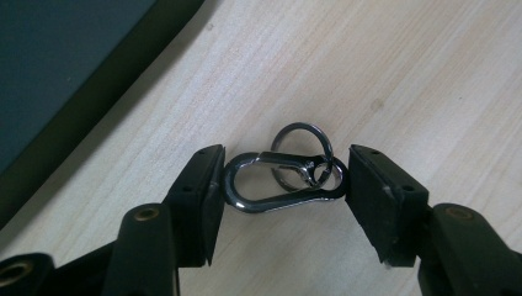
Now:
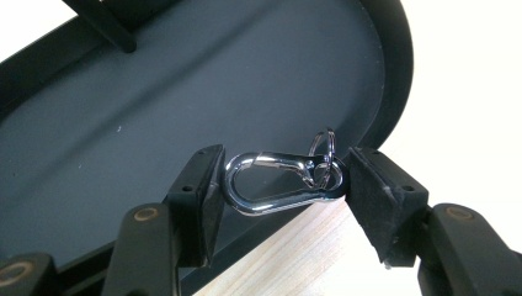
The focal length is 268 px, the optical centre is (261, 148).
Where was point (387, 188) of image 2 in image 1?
on the gripper
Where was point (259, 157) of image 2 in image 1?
moved
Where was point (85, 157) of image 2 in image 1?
out of view
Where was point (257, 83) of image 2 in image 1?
out of view
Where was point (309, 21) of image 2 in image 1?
out of view
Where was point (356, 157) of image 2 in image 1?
on the gripper
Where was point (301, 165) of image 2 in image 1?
moved
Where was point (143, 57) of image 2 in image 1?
out of view
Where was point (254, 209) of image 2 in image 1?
moved
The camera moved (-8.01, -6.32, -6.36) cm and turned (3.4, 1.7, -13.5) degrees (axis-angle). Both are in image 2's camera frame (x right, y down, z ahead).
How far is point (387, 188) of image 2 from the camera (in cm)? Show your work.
In image 1: it moves with the camera, so can't triangulate
Depth by eye ≈ 7.5 cm
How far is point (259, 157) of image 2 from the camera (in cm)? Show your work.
In image 1: it moved, so can't triangulate
Depth by eye ≈ 9.6 cm
